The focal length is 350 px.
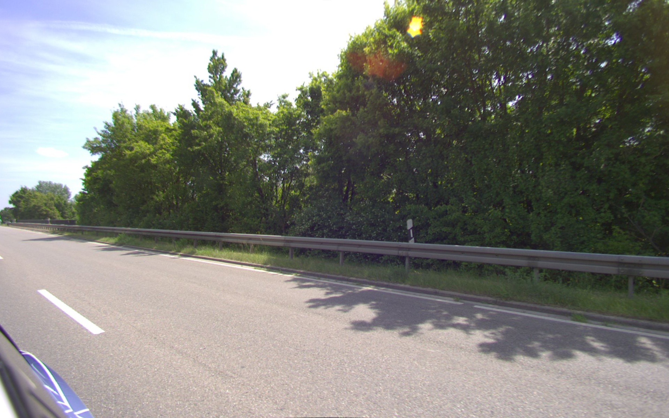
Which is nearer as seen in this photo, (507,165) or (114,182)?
(507,165)

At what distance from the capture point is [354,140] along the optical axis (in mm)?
11746

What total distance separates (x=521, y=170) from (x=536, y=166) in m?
0.56

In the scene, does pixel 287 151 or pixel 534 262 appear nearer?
pixel 534 262

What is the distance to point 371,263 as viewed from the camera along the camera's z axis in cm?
1118

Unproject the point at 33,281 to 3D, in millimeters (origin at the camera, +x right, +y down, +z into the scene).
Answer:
(-6755, 1627, 7928)

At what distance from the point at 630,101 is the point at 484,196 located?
12.2 ft

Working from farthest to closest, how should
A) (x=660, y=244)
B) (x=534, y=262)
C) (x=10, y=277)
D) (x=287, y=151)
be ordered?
(x=287, y=151), (x=10, y=277), (x=660, y=244), (x=534, y=262)

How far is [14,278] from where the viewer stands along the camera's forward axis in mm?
8306

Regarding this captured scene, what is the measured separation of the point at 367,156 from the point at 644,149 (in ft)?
23.3

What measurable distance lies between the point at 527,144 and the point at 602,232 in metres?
2.58

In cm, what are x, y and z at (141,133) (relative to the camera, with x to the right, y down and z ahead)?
(-1353, -520, 2499)

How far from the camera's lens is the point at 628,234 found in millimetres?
7078

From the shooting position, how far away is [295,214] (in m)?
15.4

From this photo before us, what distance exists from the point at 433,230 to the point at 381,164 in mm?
3458

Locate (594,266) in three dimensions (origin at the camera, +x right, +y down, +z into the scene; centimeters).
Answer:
(436, 94, 572)

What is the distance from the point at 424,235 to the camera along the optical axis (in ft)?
33.3

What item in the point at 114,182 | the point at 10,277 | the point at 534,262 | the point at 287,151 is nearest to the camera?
the point at 534,262

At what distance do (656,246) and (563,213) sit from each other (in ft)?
6.69

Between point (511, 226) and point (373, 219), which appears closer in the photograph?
point (511, 226)

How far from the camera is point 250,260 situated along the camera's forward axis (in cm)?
1011

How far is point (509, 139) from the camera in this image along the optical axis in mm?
8797

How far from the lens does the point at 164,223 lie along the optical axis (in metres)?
22.9
